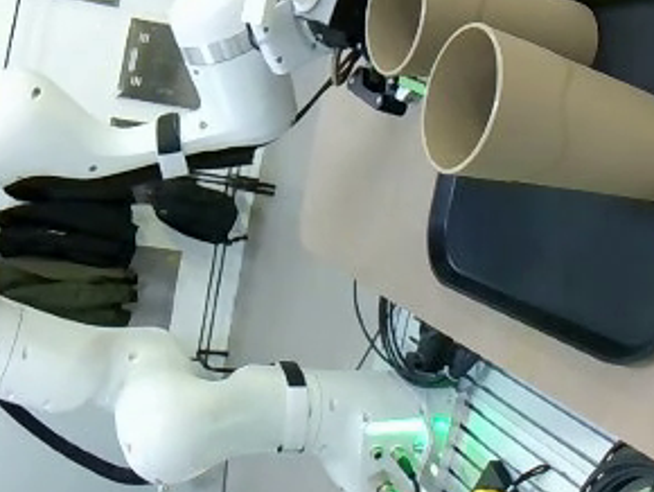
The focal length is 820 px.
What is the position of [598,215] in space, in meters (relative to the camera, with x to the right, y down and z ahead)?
(0.194, -0.023, 0.560)

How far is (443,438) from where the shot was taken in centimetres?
97.3

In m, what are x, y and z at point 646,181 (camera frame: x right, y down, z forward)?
(0.195, -0.041, 0.473)

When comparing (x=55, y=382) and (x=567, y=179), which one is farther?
(x=55, y=382)

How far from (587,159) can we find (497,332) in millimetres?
251

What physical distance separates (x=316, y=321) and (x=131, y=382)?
7.982 feet

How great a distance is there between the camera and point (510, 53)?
1.365 ft

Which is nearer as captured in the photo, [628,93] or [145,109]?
[628,93]

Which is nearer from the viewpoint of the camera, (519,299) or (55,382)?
(519,299)

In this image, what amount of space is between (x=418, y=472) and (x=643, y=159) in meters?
0.611

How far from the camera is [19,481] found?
163.90 inches

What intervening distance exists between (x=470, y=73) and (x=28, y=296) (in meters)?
3.737

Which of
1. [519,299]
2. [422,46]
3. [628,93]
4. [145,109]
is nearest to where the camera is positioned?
[628,93]

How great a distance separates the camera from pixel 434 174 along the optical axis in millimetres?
814

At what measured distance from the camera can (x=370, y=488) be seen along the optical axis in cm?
99.5

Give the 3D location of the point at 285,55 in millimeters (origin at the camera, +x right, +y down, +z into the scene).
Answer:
(-39, -173, 726)

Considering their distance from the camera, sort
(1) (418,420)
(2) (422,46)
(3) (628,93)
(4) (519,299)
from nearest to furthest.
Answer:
(3) (628,93)
(2) (422,46)
(4) (519,299)
(1) (418,420)

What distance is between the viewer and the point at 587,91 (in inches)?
17.18

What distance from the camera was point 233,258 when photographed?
4397mm

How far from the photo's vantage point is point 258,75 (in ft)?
2.567

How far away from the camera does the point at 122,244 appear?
394.9cm

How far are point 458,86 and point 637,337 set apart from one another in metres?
0.202

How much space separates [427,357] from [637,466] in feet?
1.200
